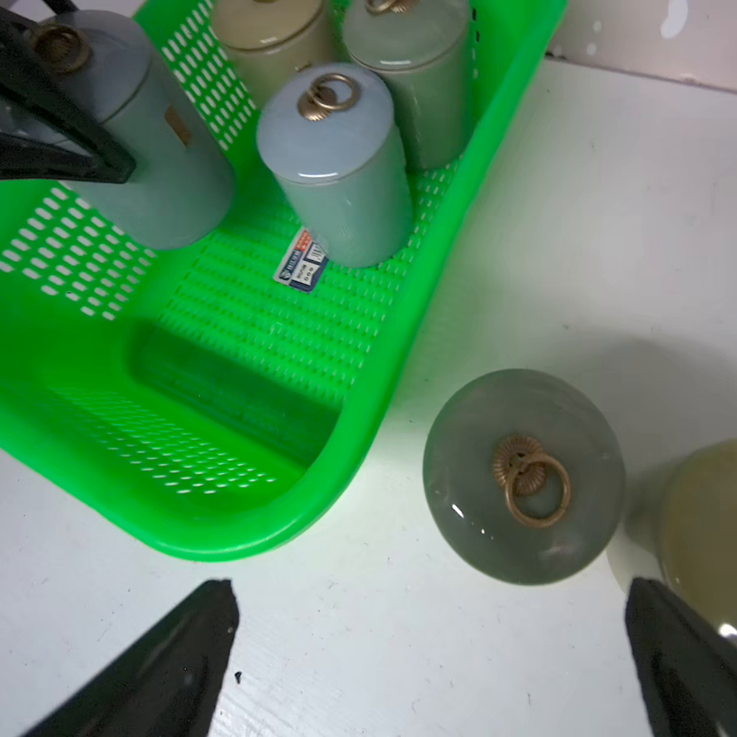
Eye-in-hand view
<question>If a gradient fades the image to black at its bottom edge, which of the grey canister at (154, 159) or the olive canister at (524, 475) would be dimmed more?</question>
<answer>the olive canister</answer>
<question>If the gripper drifted off the grey canister at (154, 159) and ended up over the olive canister at (524, 475), which way did it drift, right or left?</question>
<answer>right</answer>
<question>Scanning the picture right to left like Arabic text, which would you reach first, the grey canister at (154, 159) or the olive canister at (524, 475)?</question>
<answer>the olive canister</answer>
